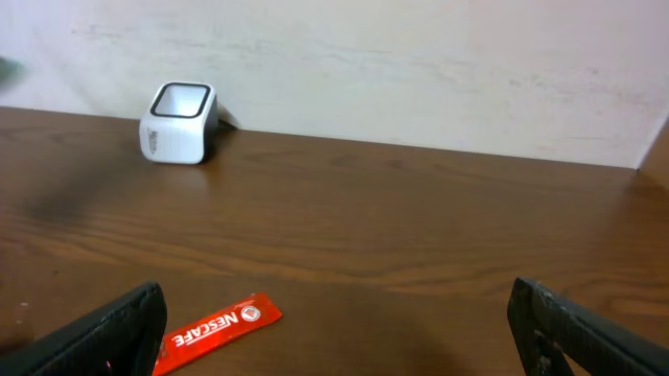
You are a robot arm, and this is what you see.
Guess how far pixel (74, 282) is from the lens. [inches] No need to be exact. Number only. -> 12
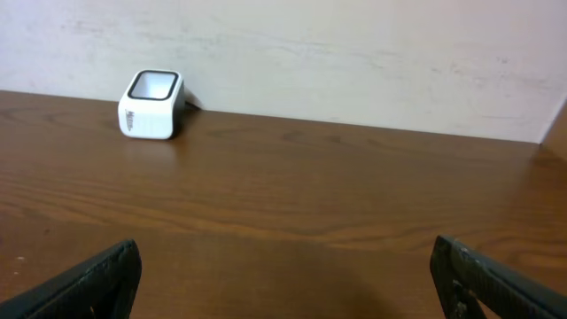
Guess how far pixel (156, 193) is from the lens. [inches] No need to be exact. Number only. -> 14
